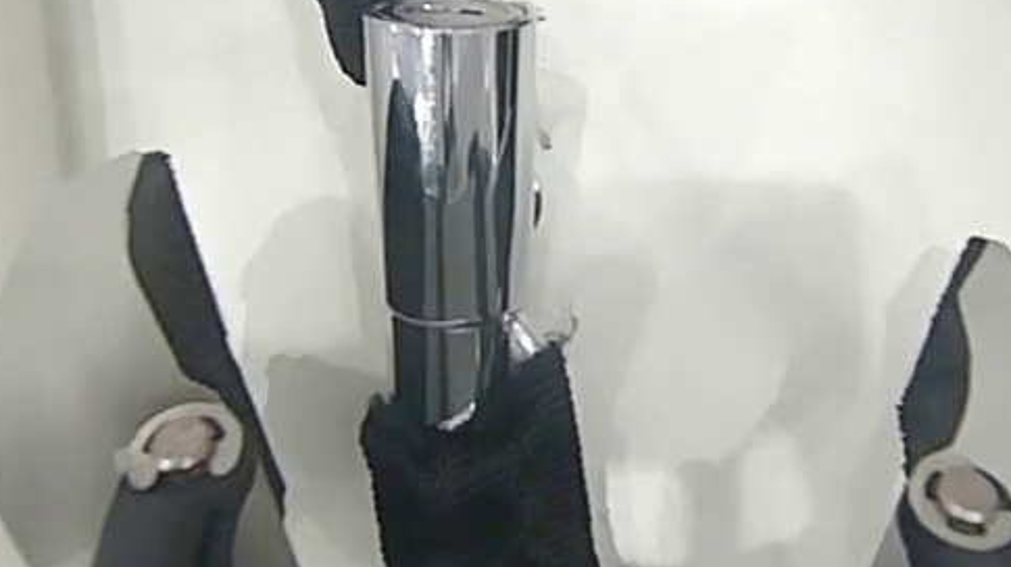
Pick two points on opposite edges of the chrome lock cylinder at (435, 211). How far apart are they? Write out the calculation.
True size ≈ 1.8 cm
Opposite edges: (380, 211), (536, 211)
Size in pixels = 536 − 380 = 156 px
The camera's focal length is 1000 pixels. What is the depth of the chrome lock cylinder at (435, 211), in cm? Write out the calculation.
Distance from the camera = focal length × true size / size in pixels = 1000 × 1.8 / 156 = 11.5 cm
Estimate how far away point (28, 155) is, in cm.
14.0
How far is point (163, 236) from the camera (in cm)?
10.8
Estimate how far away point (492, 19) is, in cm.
10.9
